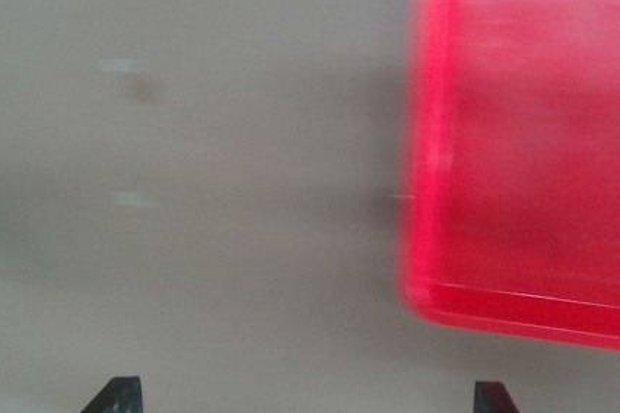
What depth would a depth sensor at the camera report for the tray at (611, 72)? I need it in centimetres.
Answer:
42.3
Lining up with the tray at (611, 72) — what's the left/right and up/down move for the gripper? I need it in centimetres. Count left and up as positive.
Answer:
[-21.0, 11.6]
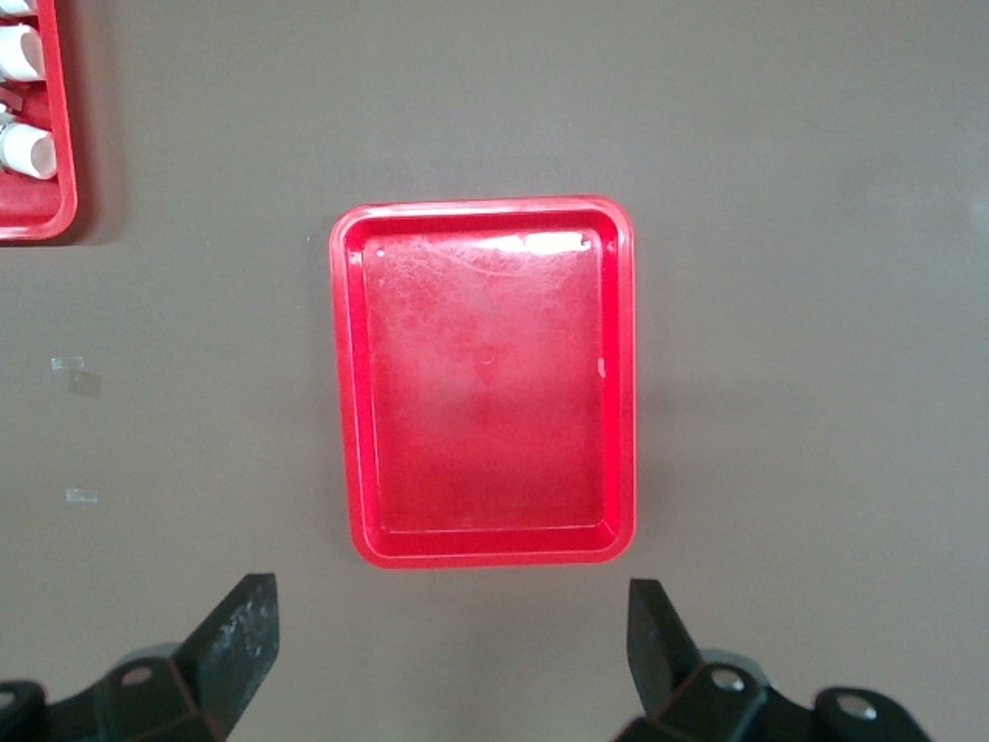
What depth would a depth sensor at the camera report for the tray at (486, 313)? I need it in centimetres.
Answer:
55.5
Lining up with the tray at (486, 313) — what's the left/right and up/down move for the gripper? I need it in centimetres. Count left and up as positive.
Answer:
[-0.3, 7.0]
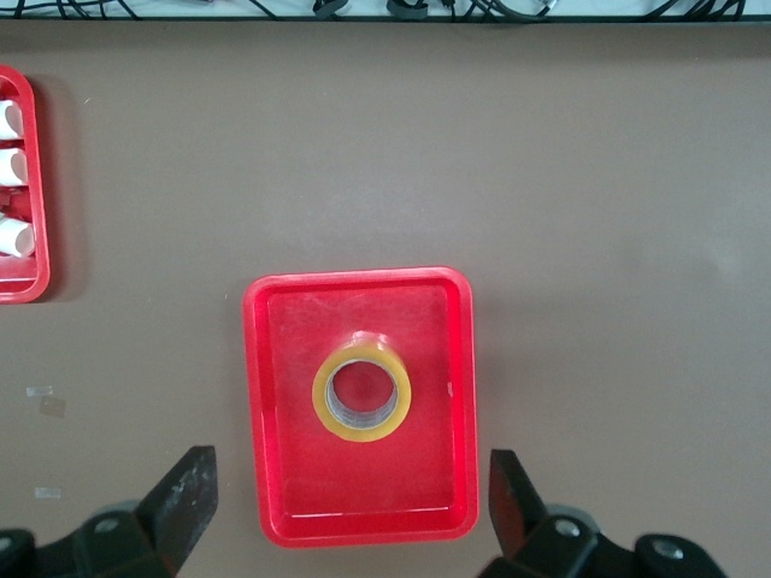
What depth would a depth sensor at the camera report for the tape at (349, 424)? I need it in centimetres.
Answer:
53.7
